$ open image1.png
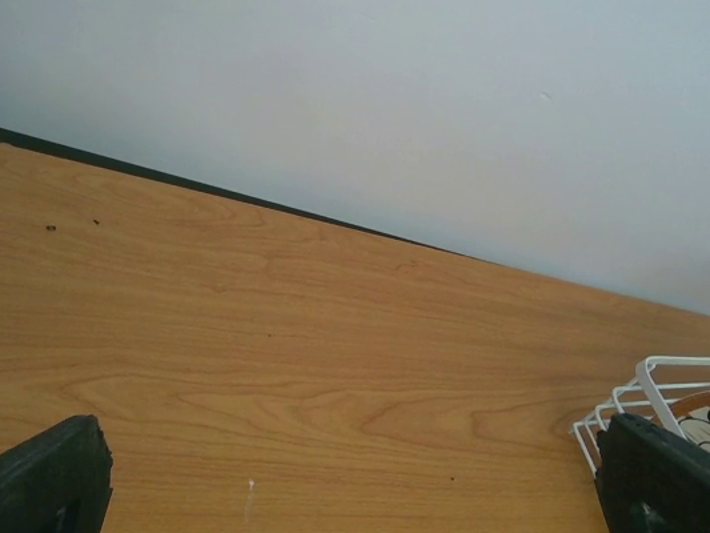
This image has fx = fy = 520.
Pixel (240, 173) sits 19.3 inches from the camera.
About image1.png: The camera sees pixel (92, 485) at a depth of 3.5 inches.
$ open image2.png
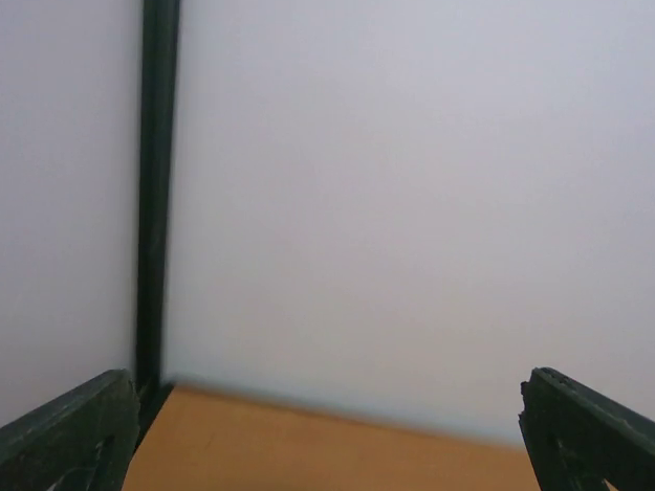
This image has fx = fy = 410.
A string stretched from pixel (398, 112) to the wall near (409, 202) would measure 3.9 inches.
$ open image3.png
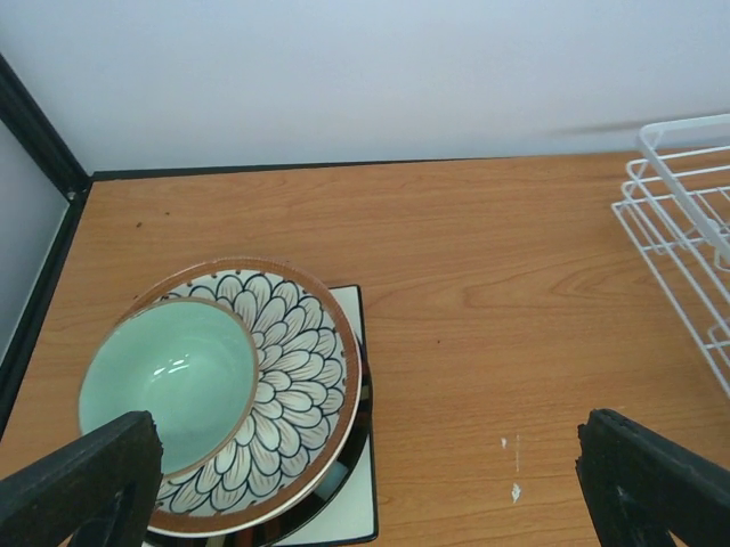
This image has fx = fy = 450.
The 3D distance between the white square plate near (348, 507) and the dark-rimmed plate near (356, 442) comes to 1.8 inches.
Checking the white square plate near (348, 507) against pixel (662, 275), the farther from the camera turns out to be pixel (662, 275).
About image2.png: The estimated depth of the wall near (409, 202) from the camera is 18.4 inches.
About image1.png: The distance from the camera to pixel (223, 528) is 12.0 inches.
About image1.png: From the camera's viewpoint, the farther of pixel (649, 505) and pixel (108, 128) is pixel (108, 128).
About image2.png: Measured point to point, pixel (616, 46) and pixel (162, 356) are 24.9 inches apart.
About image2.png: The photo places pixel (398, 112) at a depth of 17.2 inches.
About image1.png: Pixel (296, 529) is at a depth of 12.8 inches.
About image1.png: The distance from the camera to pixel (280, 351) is 15.8 inches.
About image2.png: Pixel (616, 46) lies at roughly 16.0 inches from the camera.
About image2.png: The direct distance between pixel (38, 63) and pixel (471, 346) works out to 20.5 inches.
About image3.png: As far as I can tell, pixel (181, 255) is 18.9 inches from the camera.
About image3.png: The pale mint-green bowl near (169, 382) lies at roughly 12.9 inches from the camera.
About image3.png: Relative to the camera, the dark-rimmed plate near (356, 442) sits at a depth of 13.3 inches.
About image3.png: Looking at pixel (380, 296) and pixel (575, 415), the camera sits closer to pixel (575, 415).
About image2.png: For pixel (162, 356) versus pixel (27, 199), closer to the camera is pixel (27, 199).
